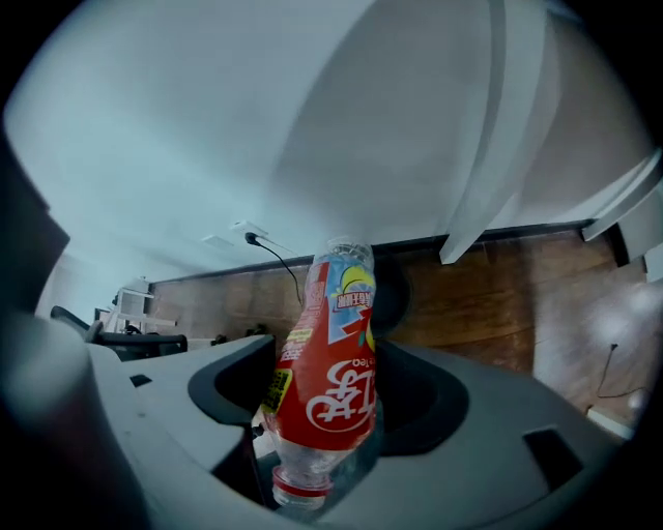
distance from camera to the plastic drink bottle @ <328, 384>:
6.5 centimeters
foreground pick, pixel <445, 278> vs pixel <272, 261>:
Pixel <445, 278>
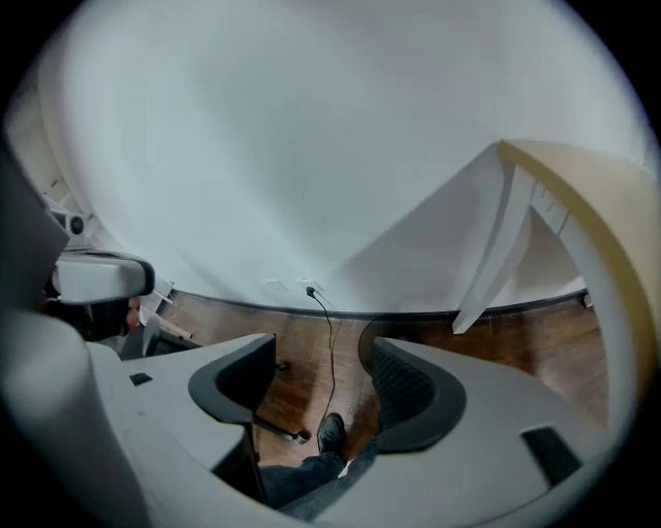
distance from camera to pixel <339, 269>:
50.5 centimeters
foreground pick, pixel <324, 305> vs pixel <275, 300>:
Pixel <324, 305>
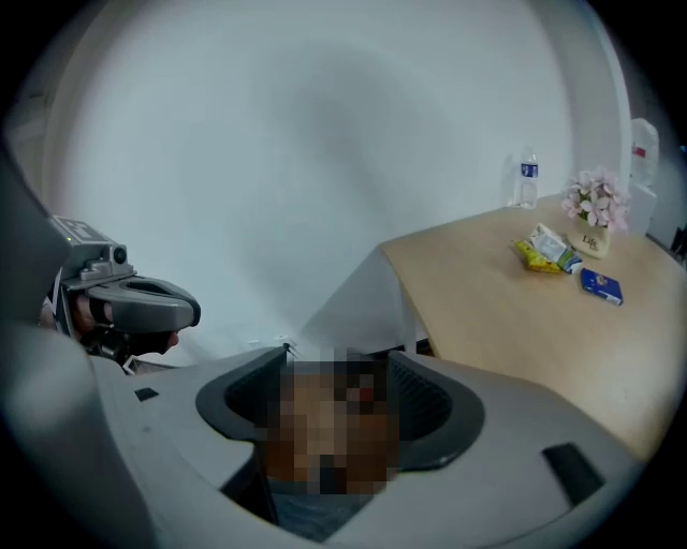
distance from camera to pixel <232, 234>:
46.7 centimeters
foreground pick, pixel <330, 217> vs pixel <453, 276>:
Pixel <453, 276>
